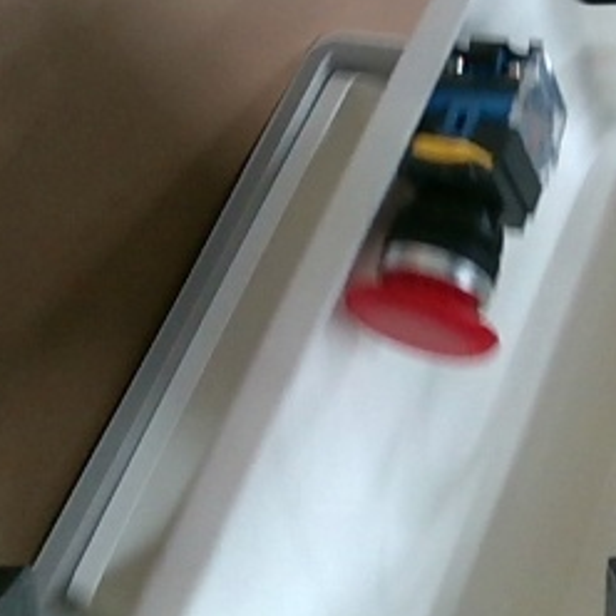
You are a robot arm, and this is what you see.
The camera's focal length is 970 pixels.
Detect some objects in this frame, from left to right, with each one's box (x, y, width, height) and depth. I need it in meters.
1. orange and black object: [345, 40, 221, 318]; 0.253 m
2. red emergency stop button: [345, 271, 154, 87]; 0.247 m

